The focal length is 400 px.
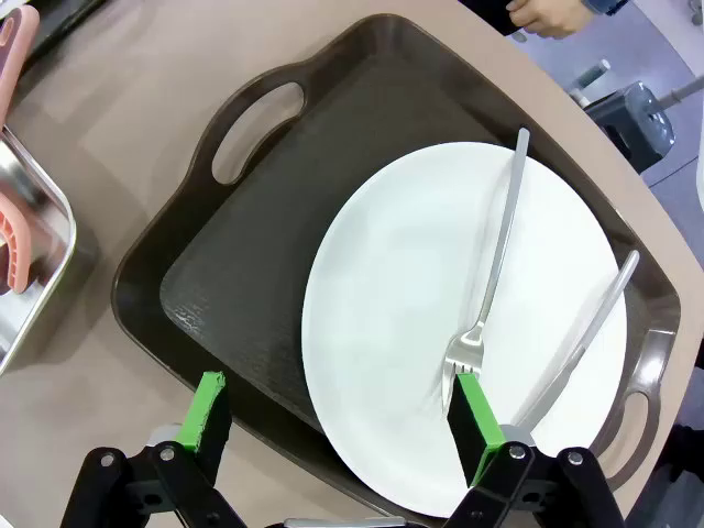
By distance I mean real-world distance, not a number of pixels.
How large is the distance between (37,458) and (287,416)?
18.7cm

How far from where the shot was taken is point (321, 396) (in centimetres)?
21.7

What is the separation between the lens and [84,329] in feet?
0.695

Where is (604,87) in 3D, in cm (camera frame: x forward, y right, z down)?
(141.3, 113.4, -82.7)

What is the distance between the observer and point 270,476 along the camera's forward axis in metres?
0.225

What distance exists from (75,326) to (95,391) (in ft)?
0.142

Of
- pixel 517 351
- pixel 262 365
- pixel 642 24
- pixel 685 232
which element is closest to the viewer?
pixel 262 365

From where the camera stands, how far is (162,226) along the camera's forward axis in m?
0.209

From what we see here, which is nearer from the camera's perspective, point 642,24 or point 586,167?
point 586,167

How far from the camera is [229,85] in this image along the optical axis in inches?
9.80

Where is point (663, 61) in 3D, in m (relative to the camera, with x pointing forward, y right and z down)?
(1.608, 1.857, -1.254)

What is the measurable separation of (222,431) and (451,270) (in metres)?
0.177

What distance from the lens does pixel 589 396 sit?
25.5 centimetres

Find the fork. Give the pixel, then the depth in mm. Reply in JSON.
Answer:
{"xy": [499, 252], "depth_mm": 253}

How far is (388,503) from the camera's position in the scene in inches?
8.91

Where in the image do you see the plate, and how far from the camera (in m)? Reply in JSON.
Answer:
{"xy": [395, 297], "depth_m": 0.240}

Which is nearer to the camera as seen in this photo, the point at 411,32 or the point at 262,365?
the point at 262,365

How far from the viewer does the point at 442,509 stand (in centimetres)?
22.4

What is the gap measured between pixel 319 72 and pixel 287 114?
0.121ft
